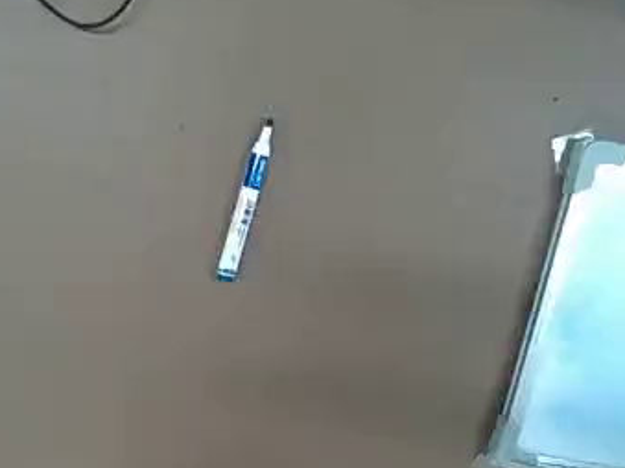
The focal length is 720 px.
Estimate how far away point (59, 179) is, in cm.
58.9
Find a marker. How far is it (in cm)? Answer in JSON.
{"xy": [257, 163], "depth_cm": 58.3}
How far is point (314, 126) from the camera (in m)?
0.588
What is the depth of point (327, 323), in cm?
62.4
